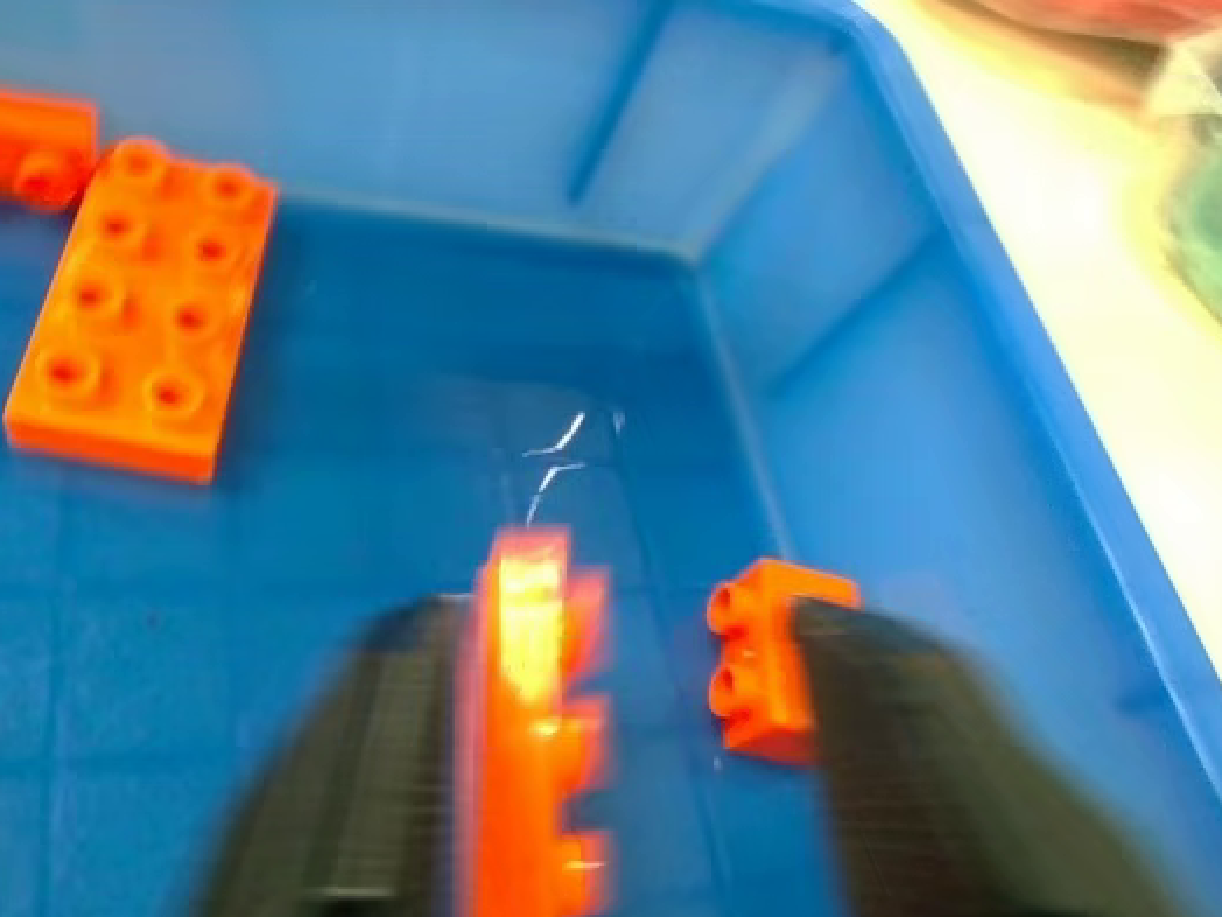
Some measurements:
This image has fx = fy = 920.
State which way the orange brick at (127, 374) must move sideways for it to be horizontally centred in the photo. right
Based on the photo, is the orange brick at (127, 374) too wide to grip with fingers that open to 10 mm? yes
